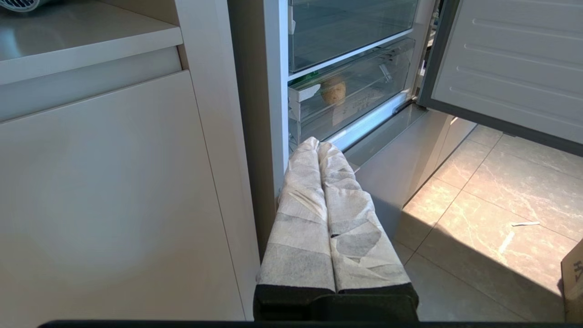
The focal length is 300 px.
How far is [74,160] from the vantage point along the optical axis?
0.317 m

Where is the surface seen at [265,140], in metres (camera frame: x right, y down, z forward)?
(-0.044, -0.047, 0.516)

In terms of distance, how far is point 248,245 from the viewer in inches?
25.19

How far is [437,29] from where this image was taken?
742 millimetres

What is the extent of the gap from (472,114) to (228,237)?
2.211 ft

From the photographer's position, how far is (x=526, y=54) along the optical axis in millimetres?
642

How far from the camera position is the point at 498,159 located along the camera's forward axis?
1971mm

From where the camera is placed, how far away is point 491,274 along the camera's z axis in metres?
1.337

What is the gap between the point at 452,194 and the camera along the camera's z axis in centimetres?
172.5

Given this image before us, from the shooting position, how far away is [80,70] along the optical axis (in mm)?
294

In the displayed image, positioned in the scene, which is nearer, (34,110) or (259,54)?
(34,110)

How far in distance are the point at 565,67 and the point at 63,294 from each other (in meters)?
0.953

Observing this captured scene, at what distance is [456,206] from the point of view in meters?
1.655

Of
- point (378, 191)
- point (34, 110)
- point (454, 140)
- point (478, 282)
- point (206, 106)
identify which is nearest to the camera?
point (34, 110)

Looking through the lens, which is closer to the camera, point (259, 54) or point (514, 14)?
point (259, 54)

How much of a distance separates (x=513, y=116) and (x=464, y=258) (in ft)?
3.059

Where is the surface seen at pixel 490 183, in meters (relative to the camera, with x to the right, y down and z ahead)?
(1.209, 0.095, 1.799)

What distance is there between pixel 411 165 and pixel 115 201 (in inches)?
34.30

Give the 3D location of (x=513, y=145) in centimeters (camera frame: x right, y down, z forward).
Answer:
(157.0, -15.9, 209.5)

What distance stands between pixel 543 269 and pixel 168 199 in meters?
1.665

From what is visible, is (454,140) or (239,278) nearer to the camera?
(239,278)

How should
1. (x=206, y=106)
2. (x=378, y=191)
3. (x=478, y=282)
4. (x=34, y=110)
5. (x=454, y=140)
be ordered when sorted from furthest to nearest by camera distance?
(x=454, y=140) > (x=478, y=282) > (x=378, y=191) > (x=206, y=106) > (x=34, y=110)

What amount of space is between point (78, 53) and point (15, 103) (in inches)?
2.75
